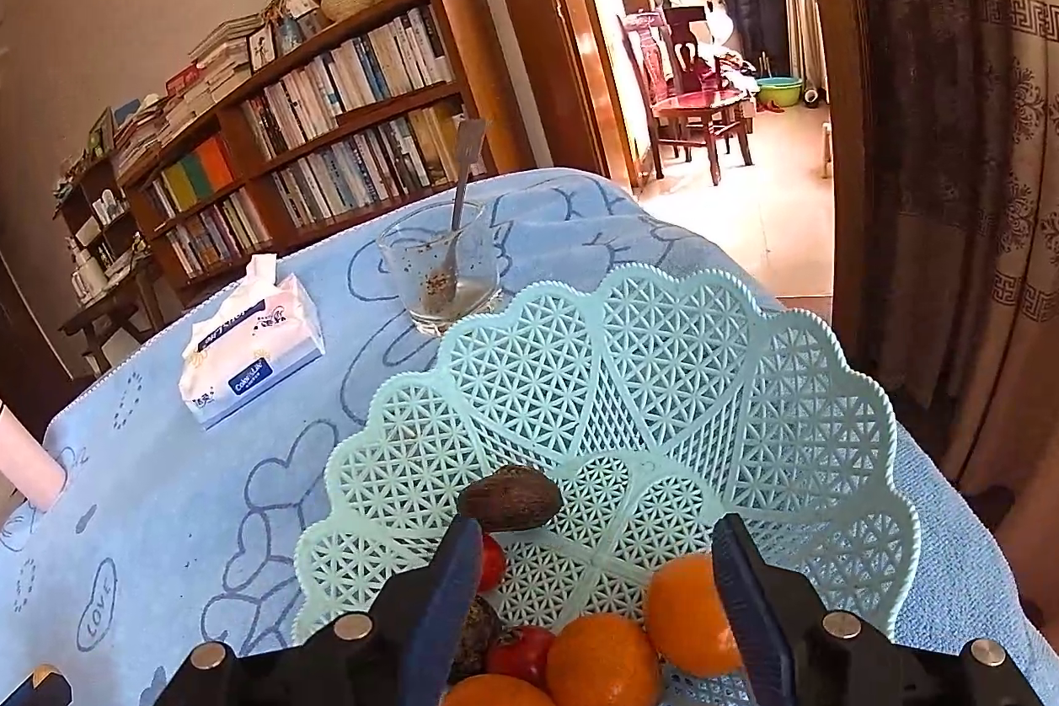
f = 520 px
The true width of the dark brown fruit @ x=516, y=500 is 25 mm.
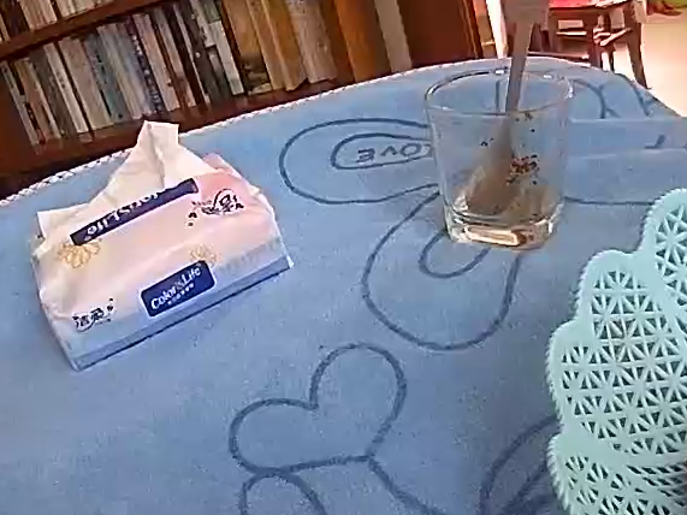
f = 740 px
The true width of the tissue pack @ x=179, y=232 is 121 mm.
